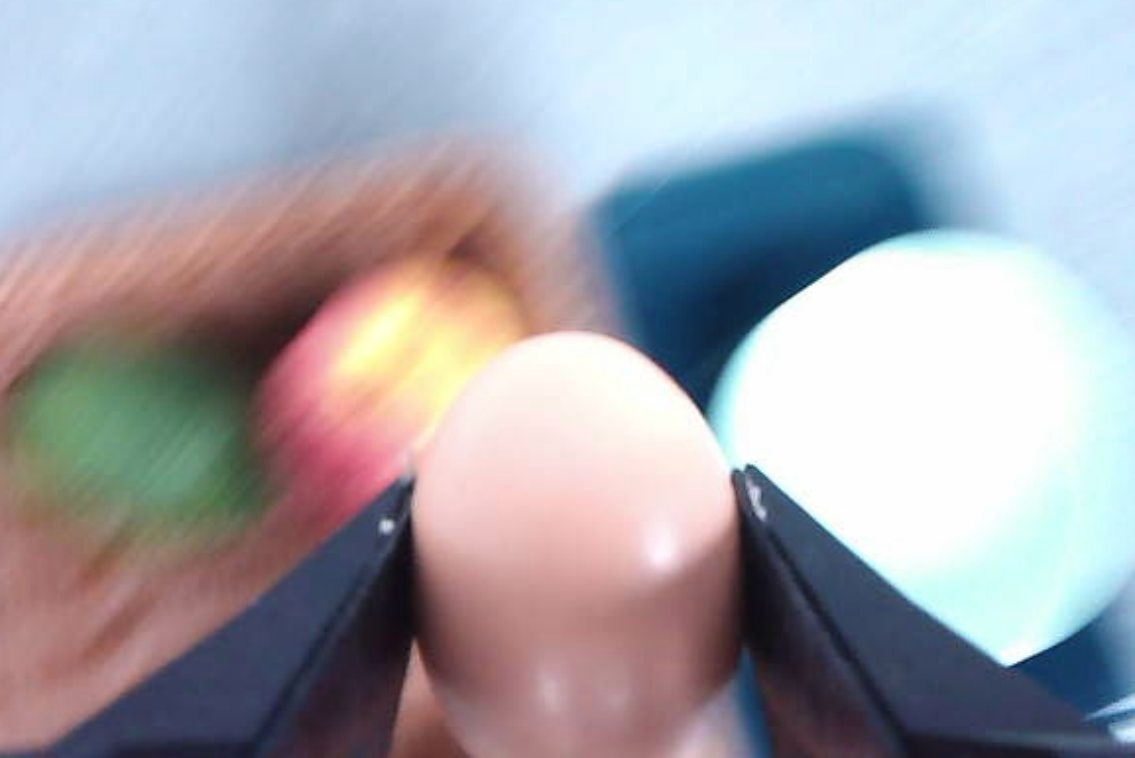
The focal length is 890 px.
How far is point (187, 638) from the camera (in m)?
0.298
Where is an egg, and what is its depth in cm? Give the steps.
Location: (575, 530)
Endpoints: (416, 545), (736, 545)
Apparent span = 736 - 416 = 320 px
Physical span ≈ 3.9 cm
Depth = focal length * physical span / apparent span = 890 * 3.9 / 320 = 10.8 cm
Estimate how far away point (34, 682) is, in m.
0.280
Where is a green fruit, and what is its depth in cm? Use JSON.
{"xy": [130, 432], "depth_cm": 27.7}
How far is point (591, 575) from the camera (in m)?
0.098
